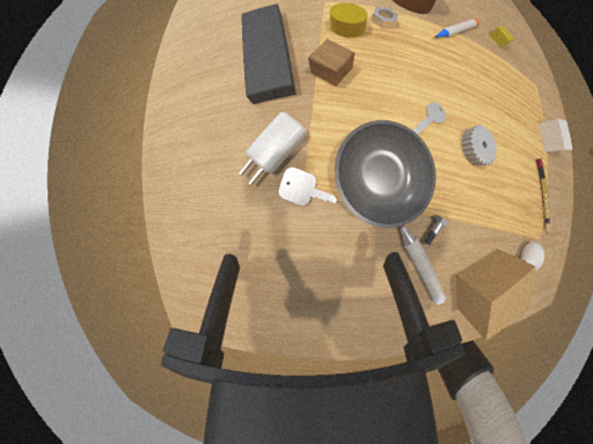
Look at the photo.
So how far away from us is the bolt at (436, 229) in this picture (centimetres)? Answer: 14.6 cm
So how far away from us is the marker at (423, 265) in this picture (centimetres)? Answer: 15.0 cm
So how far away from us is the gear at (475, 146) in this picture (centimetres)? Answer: 11.9 cm
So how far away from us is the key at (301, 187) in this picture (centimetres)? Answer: 16.6 cm
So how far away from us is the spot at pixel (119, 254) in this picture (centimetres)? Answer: 104.7 cm
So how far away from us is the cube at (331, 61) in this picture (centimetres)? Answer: 12.1 cm
